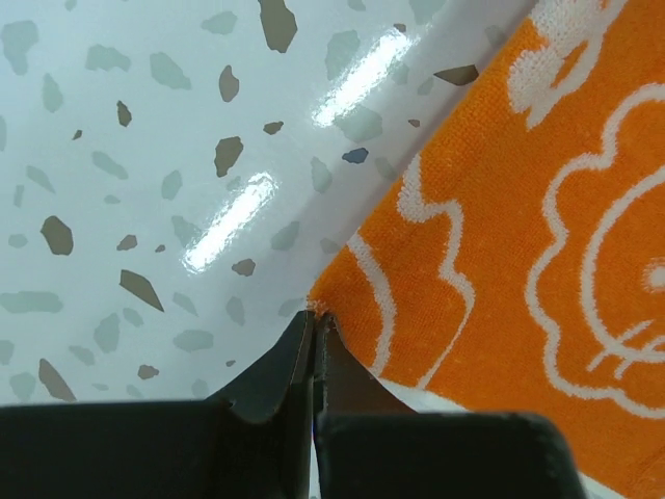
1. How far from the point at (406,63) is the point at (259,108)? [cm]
6.5
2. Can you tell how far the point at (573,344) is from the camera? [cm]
19.2
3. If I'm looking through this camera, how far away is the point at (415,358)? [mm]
190
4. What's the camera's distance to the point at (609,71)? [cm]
15.6
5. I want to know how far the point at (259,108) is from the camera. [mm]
173
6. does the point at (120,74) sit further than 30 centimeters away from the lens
No
